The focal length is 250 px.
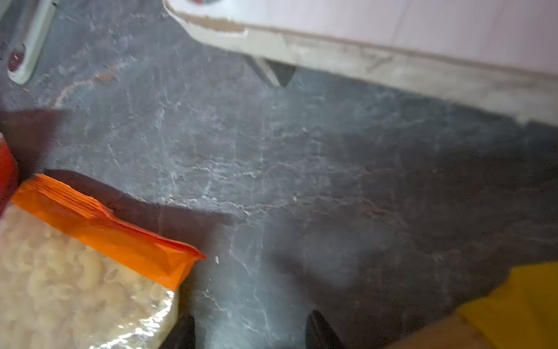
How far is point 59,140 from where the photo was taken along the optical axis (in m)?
0.199

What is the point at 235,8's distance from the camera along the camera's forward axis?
0.079m

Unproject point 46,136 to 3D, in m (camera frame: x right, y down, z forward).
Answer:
(-0.210, -0.032, 0.205)

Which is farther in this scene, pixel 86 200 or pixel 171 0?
pixel 86 200

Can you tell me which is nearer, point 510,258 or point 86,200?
point 510,258

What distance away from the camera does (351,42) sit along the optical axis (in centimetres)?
6.7

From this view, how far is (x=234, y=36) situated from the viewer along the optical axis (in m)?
0.085

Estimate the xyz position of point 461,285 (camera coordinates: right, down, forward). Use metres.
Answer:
(0.069, 0.040, 0.107)

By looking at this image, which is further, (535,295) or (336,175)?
(336,175)

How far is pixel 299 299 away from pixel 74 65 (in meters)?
0.257

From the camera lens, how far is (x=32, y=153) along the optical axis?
0.208 meters

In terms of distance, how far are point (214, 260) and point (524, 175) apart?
0.453ft

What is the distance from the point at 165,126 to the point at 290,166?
0.300 feet

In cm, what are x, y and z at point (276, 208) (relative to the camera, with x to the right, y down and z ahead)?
(-0.2, 1.7, 13.3)

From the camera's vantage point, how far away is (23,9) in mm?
215

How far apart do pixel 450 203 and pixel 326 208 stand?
0.159 ft

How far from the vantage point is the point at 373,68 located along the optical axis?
72 mm

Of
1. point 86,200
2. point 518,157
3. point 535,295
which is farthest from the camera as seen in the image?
point 86,200

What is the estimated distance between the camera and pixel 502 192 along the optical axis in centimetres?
10.8

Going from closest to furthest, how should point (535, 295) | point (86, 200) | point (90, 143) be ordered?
point (535, 295)
point (86, 200)
point (90, 143)

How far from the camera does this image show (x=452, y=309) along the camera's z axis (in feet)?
0.347

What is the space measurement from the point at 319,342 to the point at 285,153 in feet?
0.271

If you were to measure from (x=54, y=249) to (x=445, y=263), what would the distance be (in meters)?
0.198
